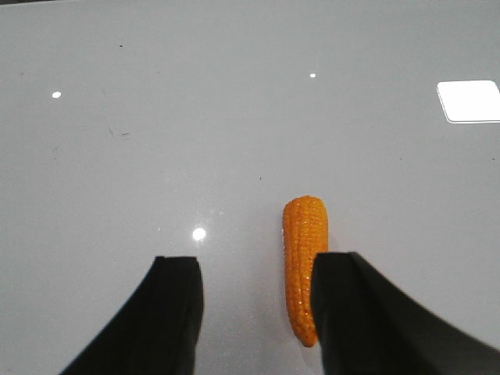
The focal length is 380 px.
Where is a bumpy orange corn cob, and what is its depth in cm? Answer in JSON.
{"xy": [305, 214], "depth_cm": 35.7}
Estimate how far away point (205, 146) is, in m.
0.486
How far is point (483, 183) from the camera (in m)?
0.411
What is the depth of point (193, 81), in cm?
57.0
